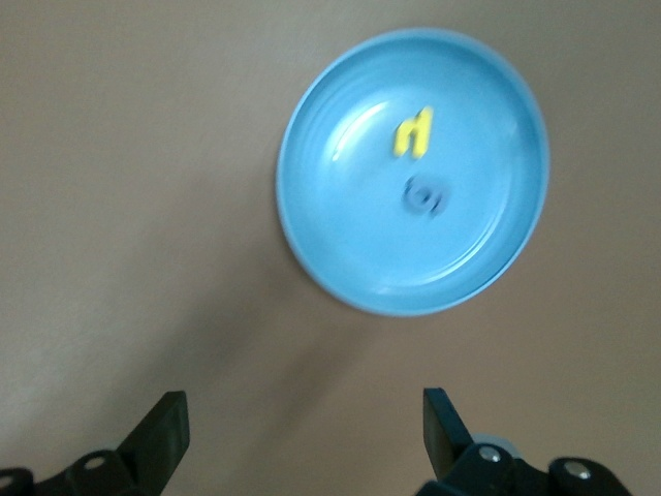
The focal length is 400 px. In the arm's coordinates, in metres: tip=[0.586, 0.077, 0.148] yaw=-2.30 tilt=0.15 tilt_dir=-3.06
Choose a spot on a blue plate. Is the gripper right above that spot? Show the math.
Blue plate: at (411, 181)
Going straight down, the gripper lands at: (295, 284)
Offset right in the image ≈ 0.088 m
Offset up in the image ≈ 0.079 m
Image right, in the arm's axes = (cos(yaw), sin(yaw)) = (cos(-2.30), sin(-2.30)) = (-0.666, -0.746)
Image up, in the arm's axes = (-sin(yaw), cos(yaw)) = (0.746, -0.666)
Move = offset right × image right + offset up × image up = 0.088 × (-0.666, -0.746) + 0.079 × (0.746, -0.666) = (0.000, -0.118) m
Target = tip + move = (0.586, 0.077) + (0.000, -0.118) = (0.586, -0.041) m
Length of the move = √(0.000² + (-0.118)²) = 0.118 m
Lined up (within 0.02 m)? 0.118 ≥ 0.02, so no
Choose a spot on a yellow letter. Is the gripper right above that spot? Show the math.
Yellow letter: at (418, 126)
Going straight down, the gripper lands at: (295, 284)
Offset right in the image ≈ 0.091 m
Offset up in the image ≈ 0.117 m
Image right, in the arm's axes = (cos(yaw), sin(yaw)) = (cos(-2.30), sin(-2.30)) = (-0.666, -0.746)
Image up, in the arm's axes = (-sin(yaw), cos(yaw)) = (0.746, -0.666)
Move = offset right × image right + offset up × image up = 0.091 × (-0.666, -0.746) + 0.117 × (0.746, -0.666) = (0.027, -0.146) m
Target = tip + move = (0.586, 0.077) + (0.027, -0.146) = (0.613, -0.069) m
Length of the move = √(0.027² + (-0.146)²) = 0.148 m
Lined up (within 0.02 m)? 0.148 ≥ 0.02, so no
